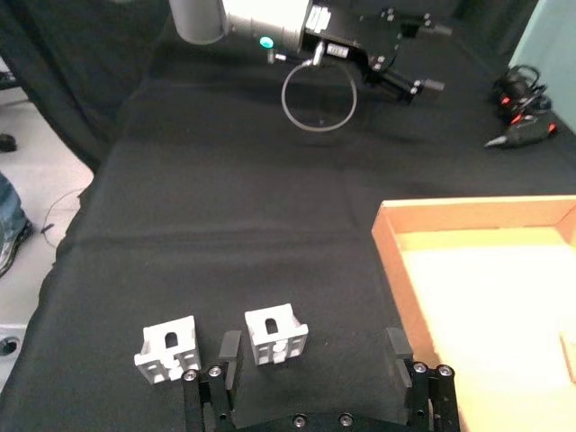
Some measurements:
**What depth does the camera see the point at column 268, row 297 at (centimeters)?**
~28.4 centimeters.

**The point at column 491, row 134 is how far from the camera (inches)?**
~18.3 inches.

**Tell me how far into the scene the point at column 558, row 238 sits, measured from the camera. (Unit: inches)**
~13.9 inches.

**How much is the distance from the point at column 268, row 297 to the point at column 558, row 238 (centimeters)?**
~29.8 centimeters.

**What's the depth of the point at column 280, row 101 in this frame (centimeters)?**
~47.0 centimeters.

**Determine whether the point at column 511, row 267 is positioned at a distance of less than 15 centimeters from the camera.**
No.

